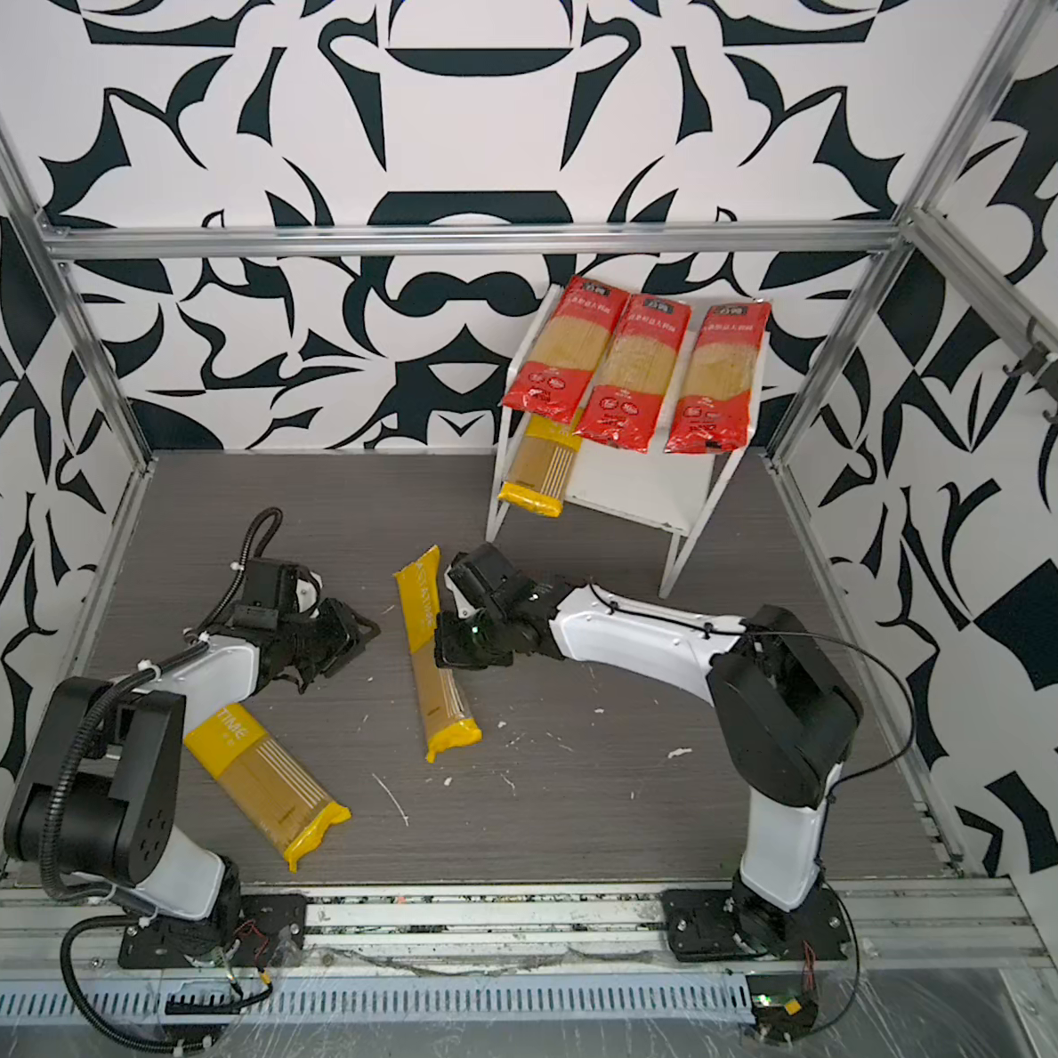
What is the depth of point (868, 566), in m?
1.049
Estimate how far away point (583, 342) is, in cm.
87.5
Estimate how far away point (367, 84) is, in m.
0.821
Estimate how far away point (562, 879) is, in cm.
79.1
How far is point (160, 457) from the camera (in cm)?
125.7
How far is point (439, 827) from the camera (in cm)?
83.2
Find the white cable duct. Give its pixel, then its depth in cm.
(642, 994), 72.2 cm
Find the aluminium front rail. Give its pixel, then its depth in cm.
(920, 929), 77.2 cm
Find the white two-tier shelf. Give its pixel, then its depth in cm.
(670, 493), 96.4 cm
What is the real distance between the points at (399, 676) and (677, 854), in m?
0.413
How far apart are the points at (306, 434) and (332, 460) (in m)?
0.070
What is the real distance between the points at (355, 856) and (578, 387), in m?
0.630
